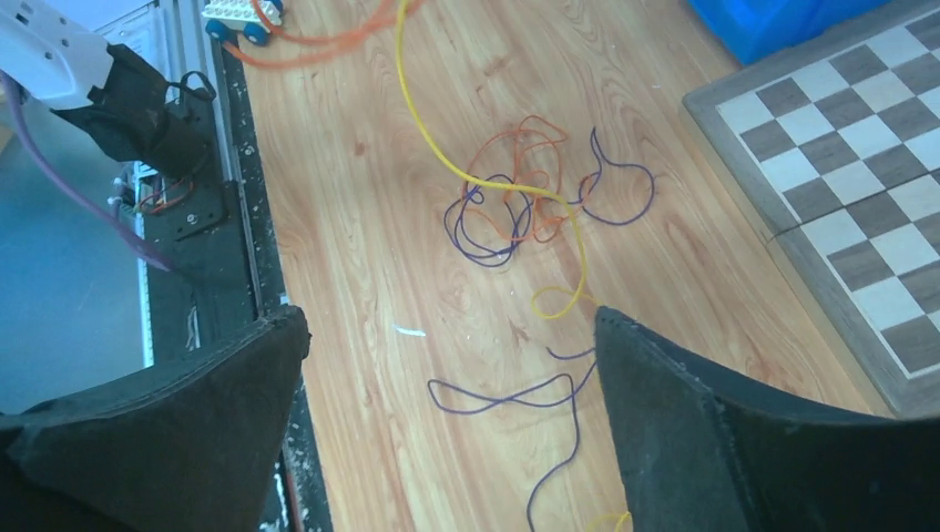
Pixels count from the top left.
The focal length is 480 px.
Query: gripper has to go left to reach the blue plastic bin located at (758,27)?
[1] No
[2] Yes
Result: 1
Query: Suppose you drive the end effector forward by 10 centimetres. Would you still come up short of the blue plastic bin?
[1] Yes
[2] No
Result: 1
